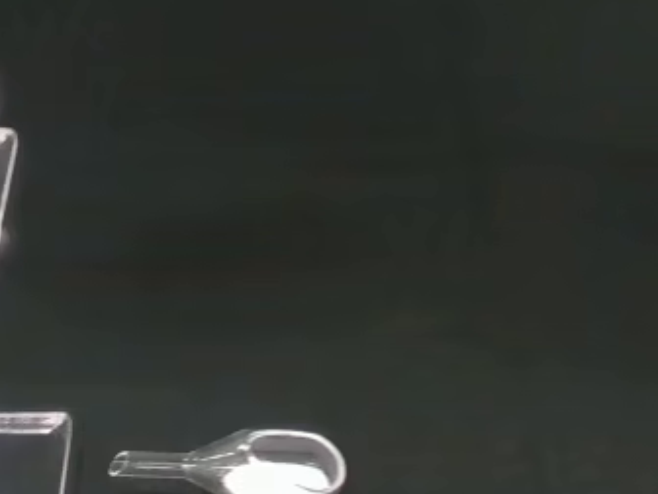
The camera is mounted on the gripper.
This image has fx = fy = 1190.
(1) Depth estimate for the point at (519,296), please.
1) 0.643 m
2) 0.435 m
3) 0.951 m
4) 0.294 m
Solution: 1
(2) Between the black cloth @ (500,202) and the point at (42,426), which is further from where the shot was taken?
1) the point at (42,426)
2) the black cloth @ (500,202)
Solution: 2
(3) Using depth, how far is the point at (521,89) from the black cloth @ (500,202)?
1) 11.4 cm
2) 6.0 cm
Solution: 1
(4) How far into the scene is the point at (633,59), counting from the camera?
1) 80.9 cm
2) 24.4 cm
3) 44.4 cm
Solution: 1
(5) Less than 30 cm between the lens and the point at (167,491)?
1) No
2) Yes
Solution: 1
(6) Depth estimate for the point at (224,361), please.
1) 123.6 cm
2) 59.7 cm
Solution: 2
